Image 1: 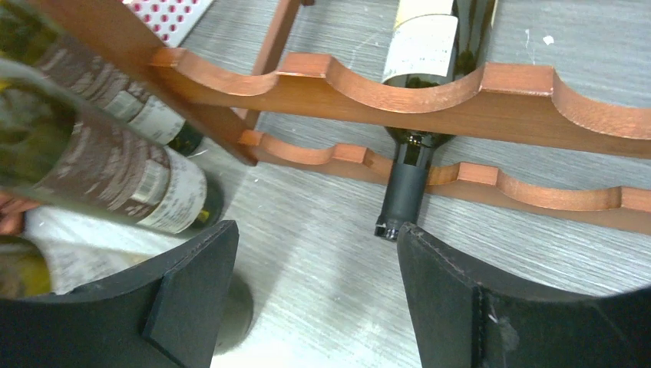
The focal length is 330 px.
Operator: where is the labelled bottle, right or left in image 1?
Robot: left
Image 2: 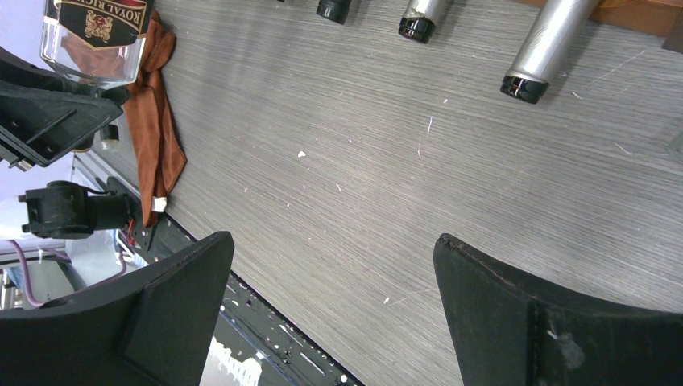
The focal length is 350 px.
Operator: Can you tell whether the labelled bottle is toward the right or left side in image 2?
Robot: left
